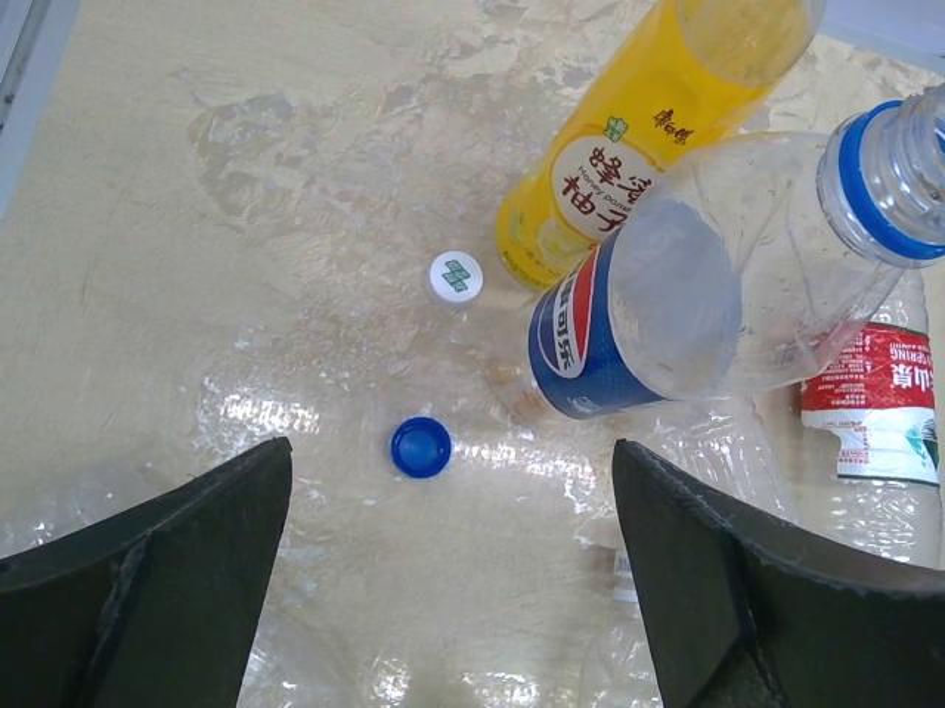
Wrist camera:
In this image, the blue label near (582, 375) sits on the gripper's right.
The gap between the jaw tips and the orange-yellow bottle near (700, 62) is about 13 cm.
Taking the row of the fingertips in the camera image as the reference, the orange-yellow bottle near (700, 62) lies above it.
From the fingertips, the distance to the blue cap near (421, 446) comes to 15 cm.
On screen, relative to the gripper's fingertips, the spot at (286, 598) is lower.
